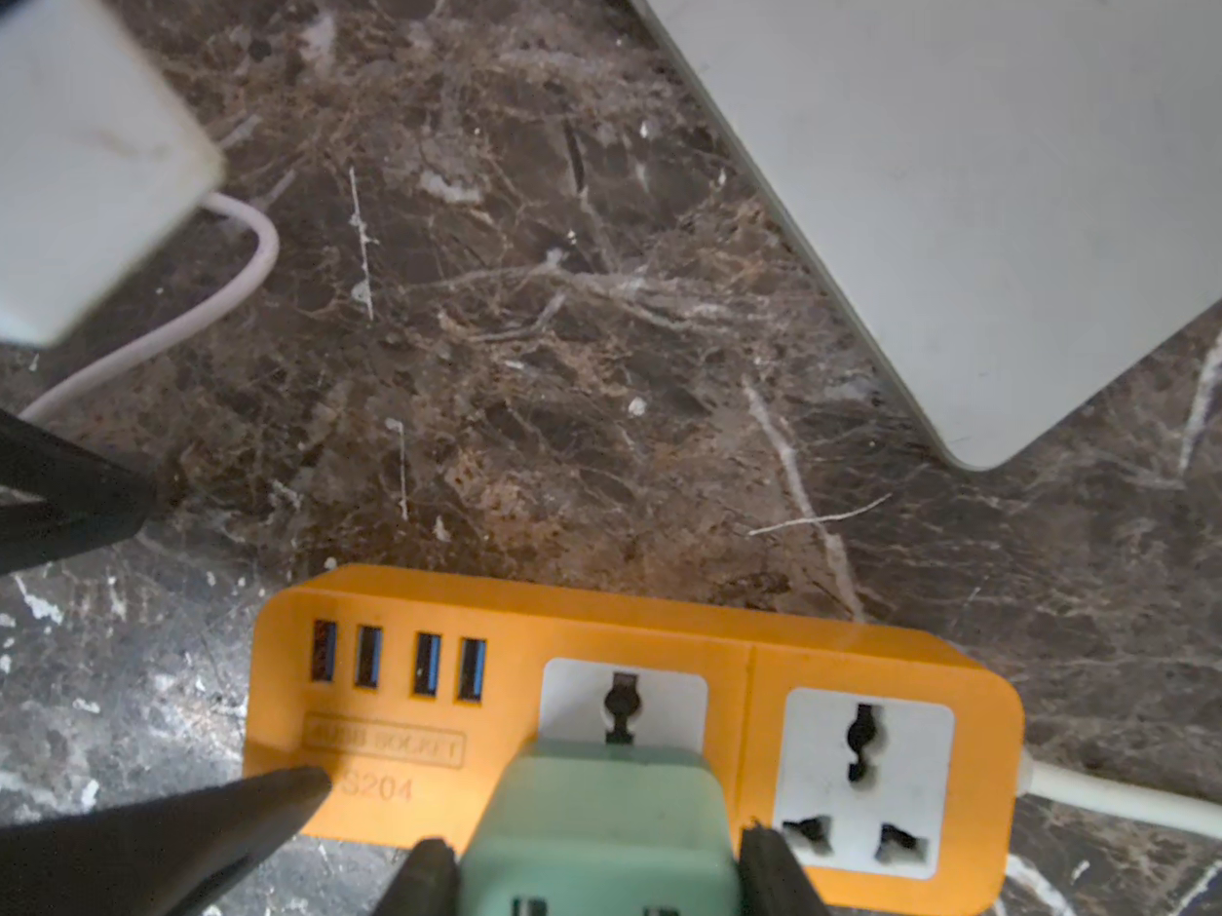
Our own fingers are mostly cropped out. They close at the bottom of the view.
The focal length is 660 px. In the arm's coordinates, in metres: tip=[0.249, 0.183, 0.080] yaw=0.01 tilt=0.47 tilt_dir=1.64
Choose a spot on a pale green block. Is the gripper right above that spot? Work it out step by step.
Pale green block: pixel (603, 831)
Where the gripper would land: (601, 869)
Offset right in the picture ≈ 0.000 m
Offset up in the picture ≈ 0.007 m
Picture right, in the arm's axes = (cos(yaw), sin(yaw)) = (cos(0.01), sin(0.01)) = (1.000, 0.010)
Picture up, in the arm's axes = (-sin(yaw), cos(yaw)) = (-0.010, 1.000)
Move = offset right × picture right + offset up × picture up = 0.000 × (1.000, 0.010) + 0.007 × (-0.010, 1.000) = (0.000, 0.007) m
Target = tip + move = (0.249, 0.183) + (0.000, 0.007) = (0.249, 0.190) m
Distance to move = √(0.000² + 0.007²) = 0.007 m
Lined up (within 0.02 m)? 0.007 < 0.02, so yes
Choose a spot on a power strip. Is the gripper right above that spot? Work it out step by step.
Power strip: pixel (857, 734)
Where the gripper would land: (601, 869)
Offset right in the picture ≈ 0.052 m
Offset up in the picture ≈ 0.005 m
Picture right, in the arm's axes = (cos(yaw), sin(yaw)) = (cos(0.01), sin(0.01)) = (1.000, 0.010)
Picture up, in the arm's axes = (-sin(yaw), cos(yaw)) = (-0.010, 1.000)
Move = offset right × picture right + offset up × picture up = 0.052 × (1.000, 0.010) + 0.005 × (-0.010, 1.000) = (0.052, 0.006) m
Target = tip + move = (0.249, 0.183) + (0.052, 0.006) = (0.301, 0.189) m
Distance to move = √(0.052² + 0.006²) = 0.052 m
Lined up (within 0.02 m)? 0.052 ≥ 0.02, so no
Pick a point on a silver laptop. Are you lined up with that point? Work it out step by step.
Silver laptop: pixel (1045, 117)
Where the gripper would land: (601, 869)
Offset right in the picture ≈ 0.095 m
Offset up in the picture ≈ 0.130 m
Picture right, in the arm's axes = (cos(yaw), sin(yaw)) = (cos(0.01), sin(0.01)) = (1.000, 0.010)
Picture up, in the arm's axes = (-sin(yaw), cos(yaw)) = (-0.010, 1.000)
Move = offset right × picture right + offset up × picture up = 0.095 × (1.000, 0.010) + 0.130 × (-0.010, 1.000) = (0.094, 0.131) m
Target = tip + move = (0.249, 0.183) + (0.094, 0.131) = (0.343, 0.314) m
Distance to move = √(0.094² + 0.131²) = 0.161 m
Lined up (within 0.02 m)? 0.161 ≥ 0.02, so no
